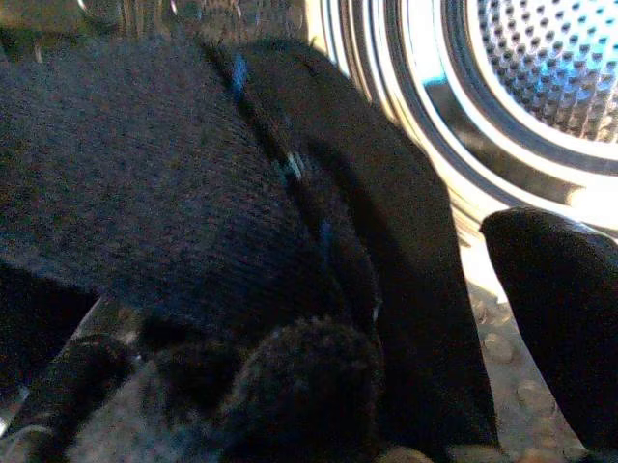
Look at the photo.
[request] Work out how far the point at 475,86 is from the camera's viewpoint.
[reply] Roughly 0.405 m
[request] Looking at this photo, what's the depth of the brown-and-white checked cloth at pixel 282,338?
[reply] No brown-and-white checked cloth in this image
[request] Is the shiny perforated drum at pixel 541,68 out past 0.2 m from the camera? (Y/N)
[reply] Y
